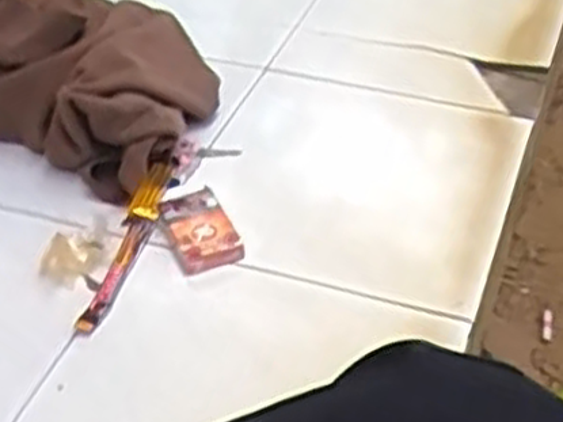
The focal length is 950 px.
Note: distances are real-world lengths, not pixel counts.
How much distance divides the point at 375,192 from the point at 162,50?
1.005 feet

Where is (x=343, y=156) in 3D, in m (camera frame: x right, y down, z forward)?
(0.073, -0.064, 1.116)

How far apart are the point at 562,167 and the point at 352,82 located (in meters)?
0.345

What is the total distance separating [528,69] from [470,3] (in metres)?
0.205

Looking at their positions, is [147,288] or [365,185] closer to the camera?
[147,288]

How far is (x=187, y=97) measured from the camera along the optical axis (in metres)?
0.960

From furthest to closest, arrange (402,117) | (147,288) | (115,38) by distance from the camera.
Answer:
(402,117) > (115,38) > (147,288)

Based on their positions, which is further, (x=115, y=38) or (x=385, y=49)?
(x=385, y=49)

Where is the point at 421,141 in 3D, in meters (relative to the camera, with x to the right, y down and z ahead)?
(0.156, -0.077, 1.061)

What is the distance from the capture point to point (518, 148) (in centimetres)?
97.2

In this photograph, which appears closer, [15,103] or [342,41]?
[15,103]

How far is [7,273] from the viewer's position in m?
0.826

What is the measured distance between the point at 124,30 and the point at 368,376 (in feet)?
2.223

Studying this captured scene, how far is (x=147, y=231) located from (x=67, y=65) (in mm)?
169

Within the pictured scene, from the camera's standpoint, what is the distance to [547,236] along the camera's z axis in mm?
1143

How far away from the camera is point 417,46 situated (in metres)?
1.129

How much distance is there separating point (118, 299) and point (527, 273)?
1.658 feet

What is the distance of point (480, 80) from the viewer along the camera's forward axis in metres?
1.049

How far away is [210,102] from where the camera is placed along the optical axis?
0.983 m

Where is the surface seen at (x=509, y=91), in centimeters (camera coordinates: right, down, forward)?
(26.2, -13.7, 108.6)

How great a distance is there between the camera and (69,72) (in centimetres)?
86.5

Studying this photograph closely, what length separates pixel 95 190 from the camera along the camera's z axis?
91.8cm

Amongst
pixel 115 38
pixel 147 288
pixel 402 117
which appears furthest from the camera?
pixel 402 117
